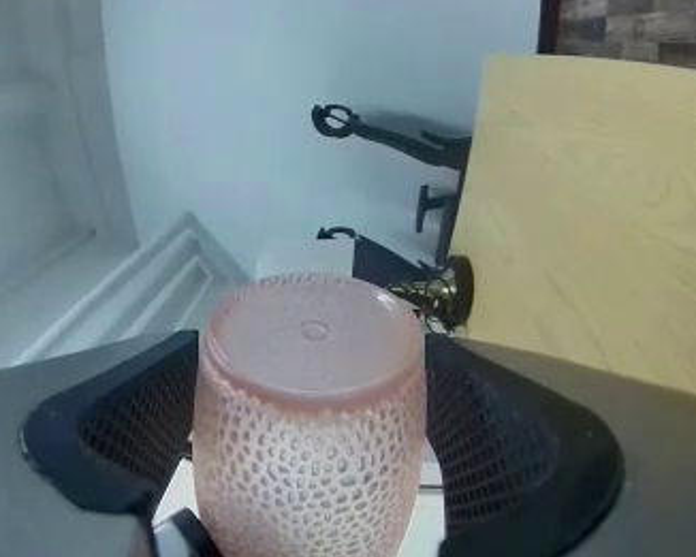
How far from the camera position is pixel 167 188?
178.6 centimetres

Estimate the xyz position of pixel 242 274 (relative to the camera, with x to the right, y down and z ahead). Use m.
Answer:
(-0.703, -0.010, 2.127)

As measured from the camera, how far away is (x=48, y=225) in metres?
1.933

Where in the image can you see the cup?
(310, 491)

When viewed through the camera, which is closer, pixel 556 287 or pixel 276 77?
pixel 556 287

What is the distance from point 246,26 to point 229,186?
899 mm

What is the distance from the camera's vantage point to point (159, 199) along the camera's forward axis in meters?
1.844

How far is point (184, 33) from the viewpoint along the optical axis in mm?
1183

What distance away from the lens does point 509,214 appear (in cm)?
42.9

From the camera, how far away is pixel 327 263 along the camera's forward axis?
1.838ft

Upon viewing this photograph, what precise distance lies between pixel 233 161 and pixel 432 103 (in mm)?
1101

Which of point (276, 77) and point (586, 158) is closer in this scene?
point (586, 158)

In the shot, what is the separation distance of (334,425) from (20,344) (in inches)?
92.43

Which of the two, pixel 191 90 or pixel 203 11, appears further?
pixel 191 90

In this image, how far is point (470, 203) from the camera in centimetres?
58.1

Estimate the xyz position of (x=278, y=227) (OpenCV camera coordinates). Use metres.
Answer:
(-0.406, -0.292, 1.860)

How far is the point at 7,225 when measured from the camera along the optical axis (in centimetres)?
157.7

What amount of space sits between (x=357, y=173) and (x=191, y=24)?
46.82 inches
